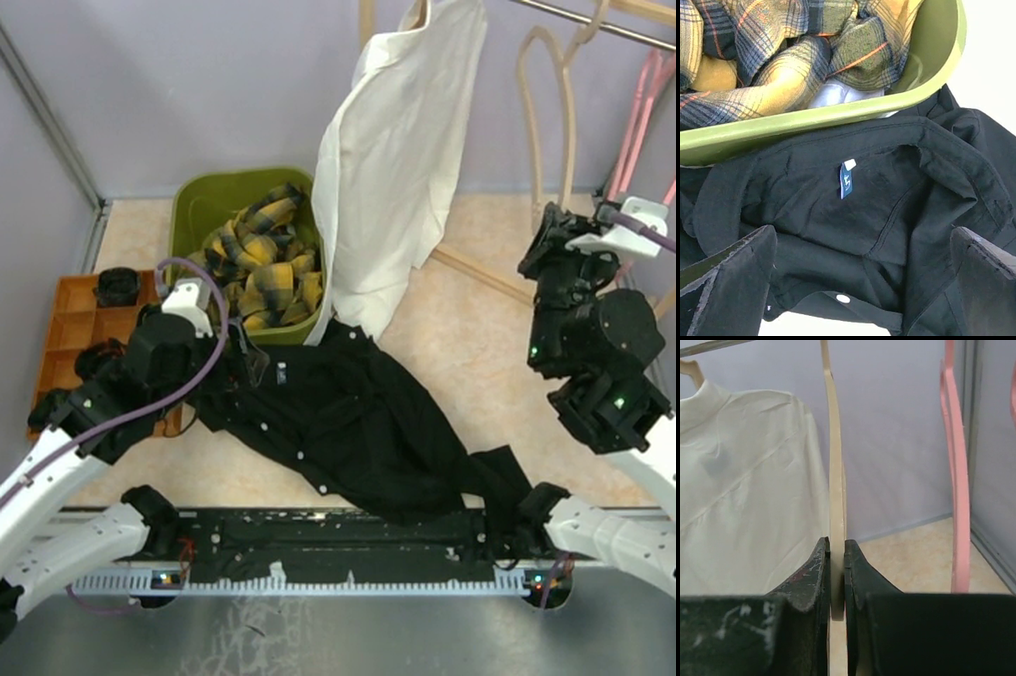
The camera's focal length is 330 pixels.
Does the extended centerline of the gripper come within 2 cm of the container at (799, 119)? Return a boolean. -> False
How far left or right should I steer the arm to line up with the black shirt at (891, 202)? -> 2.9 cm to the right.
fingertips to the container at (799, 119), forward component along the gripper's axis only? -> 7.2 cm.
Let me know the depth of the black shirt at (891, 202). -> 34.1 cm.
